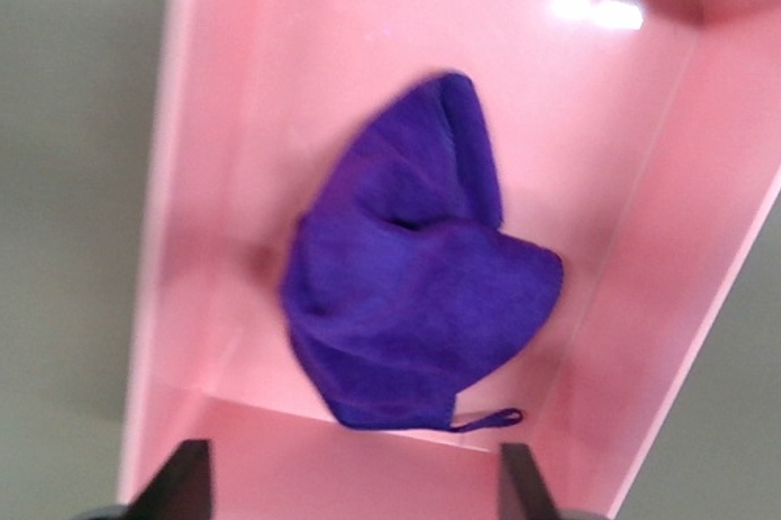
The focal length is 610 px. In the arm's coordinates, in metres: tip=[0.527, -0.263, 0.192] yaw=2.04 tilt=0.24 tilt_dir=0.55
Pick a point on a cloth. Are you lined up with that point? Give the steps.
Cloth: at (406, 281)
Where the gripper would land: (369, 268)
Error right in the image ≈ 0.018 m
Error up in the image ≈ -0.008 m
Image right, in the arm's axes = (cos(yaw), sin(yaw)) = (cos(2.04), sin(2.04)) = (-0.452, 0.892)
Image up, in the arm's axes = (-sin(yaw), cos(yaw)) = (-0.892, -0.452)
Move = error right × image right + error up × image up = 0.018 × (-0.452, 0.892) + (-0.008) × (-0.892, -0.452) = (-0.001, 0.020) m
Target = tip + move = (0.527, -0.263) + (-0.001, 0.020) = (0.526, -0.243) m
Distance to move = √((-0.001)² + 0.020²) = 0.02002 m
Lined up (within 0.02 m)? 0.02002 ≥ 0.02, so no
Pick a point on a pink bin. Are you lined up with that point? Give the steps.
Pink bin: at (163, 183)
Where the gripper would land: (369, 268)
Error right in the image ≈ -0.079 m
Error up in the image ≈ 0.054 m
Image right, in the arm's axes = (cos(yaw), sin(yaw)) = (cos(2.04), sin(2.04)) = (-0.452, 0.892)
Image up, in the arm's axes = (-sin(yaw), cos(yaw)) = (-0.892, -0.452)
Move = error right × image right + error up × image up = -0.079 × (-0.452, 0.892) + 0.054 × (-0.892, -0.452) = (-0.012, -0.095) m
Target = tip + move = (0.527, -0.263) + (-0.012, -0.095) = (0.515, -0.358) m
Distance to move = √((-0.012)² + (-0.095)²) = 0.096 m
Lined up (within 0.02 m)? 0.096 ≥ 0.02, so no
